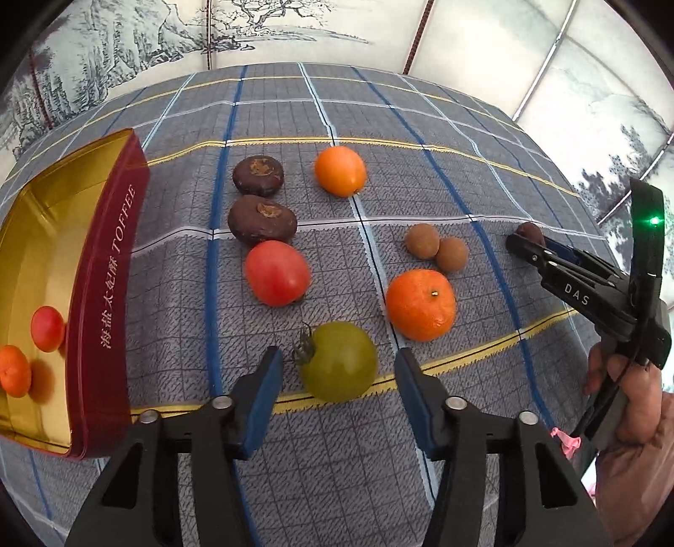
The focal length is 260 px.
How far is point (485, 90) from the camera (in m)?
0.53
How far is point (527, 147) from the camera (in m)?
0.38
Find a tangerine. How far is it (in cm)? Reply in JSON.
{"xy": [420, 297], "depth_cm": 12.5}
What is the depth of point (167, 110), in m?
0.23
